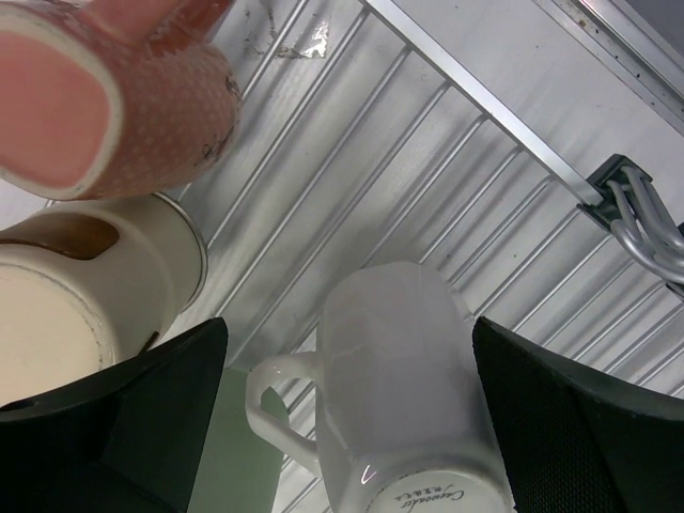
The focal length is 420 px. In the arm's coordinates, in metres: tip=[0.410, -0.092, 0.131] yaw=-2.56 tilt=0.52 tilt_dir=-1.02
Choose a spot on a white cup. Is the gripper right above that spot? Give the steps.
White cup: at (401, 374)
Going straight down, the gripper lands at: (346, 224)
Gap right in the image ~ 0.019 m
Gap up in the image ~ -0.015 m
Image right, in the arm's axes = (cos(yaw), sin(yaw)) = (cos(-2.56), sin(-2.56)) = (-0.836, -0.549)
Image up, in the arm's axes = (-sin(yaw), cos(yaw)) = (0.549, -0.836)
Move = gap right * image right + gap up * image up = 0.019 * (-0.836, -0.549) + (-0.015) * (0.549, -0.836) = (-0.024, 0.002) m
New position = tip + move = (0.410, -0.092) + (-0.024, 0.002) = (0.386, -0.090) m
Distance to move = sqrt((-0.024)**2 + 0.002**2) = 0.024 m
Lined up (within 0.02 m)? 0.024 >= 0.02, so no
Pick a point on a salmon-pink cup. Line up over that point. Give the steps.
Salmon-pink cup: at (107, 96)
Going straight down, the gripper lands at: (346, 224)
Gap right in the image ~ -0.060 m
Gap up in the image ~ 0.072 m
Image right, in the arm's axes = (cos(yaw), sin(yaw)) = (cos(-2.56), sin(-2.56)) = (-0.836, -0.549)
Image up, in the arm's axes = (-sin(yaw), cos(yaw)) = (0.549, -0.836)
Move = gap right * image right + gap up * image up = -0.060 * (-0.836, -0.549) + 0.072 * (0.549, -0.836) = (0.090, -0.027) m
New position = tip + move = (0.410, -0.092) + (0.090, -0.027) = (0.500, -0.119) m
Distance to move = sqrt(0.090**2 + (-0.027)**2) = 0.094 m
Already lined up (within 0.02 m)? 0.094 >= 0.02, so no
